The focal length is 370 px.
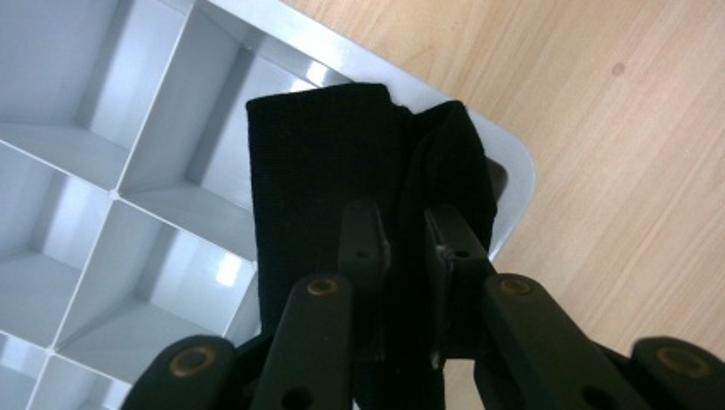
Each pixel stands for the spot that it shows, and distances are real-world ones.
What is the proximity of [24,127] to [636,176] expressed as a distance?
0.940 feet

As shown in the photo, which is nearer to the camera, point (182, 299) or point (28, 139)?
point (28, 139)

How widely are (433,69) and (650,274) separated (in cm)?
16.5

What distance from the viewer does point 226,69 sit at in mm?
173

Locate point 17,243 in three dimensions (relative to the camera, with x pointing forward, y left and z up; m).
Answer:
(0.187, 0.175, -0.019)

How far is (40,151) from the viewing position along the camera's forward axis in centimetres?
13.9

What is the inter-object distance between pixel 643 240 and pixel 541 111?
0.303ft

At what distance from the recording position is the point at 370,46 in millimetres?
179

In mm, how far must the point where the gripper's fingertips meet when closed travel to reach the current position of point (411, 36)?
111

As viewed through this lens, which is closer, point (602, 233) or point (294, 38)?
point (294, 38)

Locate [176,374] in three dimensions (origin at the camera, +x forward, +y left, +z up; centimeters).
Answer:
(5.2, 2.6, -2.4)

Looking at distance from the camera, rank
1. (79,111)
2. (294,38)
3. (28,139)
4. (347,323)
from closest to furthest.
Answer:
(347,323), (294,38), (28,139), (79,111)

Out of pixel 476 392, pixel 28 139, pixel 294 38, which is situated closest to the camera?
pixel 294 38

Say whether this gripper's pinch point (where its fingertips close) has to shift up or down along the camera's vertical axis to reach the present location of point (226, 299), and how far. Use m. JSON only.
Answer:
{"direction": "down", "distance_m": 0.044}

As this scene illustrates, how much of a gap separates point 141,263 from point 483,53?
0.666ft

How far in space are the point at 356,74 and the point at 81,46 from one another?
0.469 feet

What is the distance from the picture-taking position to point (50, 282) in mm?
181

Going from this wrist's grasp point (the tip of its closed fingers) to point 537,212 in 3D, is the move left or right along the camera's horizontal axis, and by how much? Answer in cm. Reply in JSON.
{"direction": "right", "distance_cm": 8.3}

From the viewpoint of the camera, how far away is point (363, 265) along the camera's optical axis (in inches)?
2.99

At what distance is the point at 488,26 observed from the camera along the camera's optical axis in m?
0.178

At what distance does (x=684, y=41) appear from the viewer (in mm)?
181

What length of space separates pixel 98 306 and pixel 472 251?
0.173 m

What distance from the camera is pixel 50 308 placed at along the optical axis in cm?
16.7

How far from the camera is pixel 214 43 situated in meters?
0.150

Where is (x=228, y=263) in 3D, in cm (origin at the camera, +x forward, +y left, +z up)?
(19.9, 7.2, -3.2)

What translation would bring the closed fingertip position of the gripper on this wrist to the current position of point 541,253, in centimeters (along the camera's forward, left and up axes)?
(8.7, -8.7, -1.9)

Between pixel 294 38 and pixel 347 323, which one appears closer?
pixel 347 323
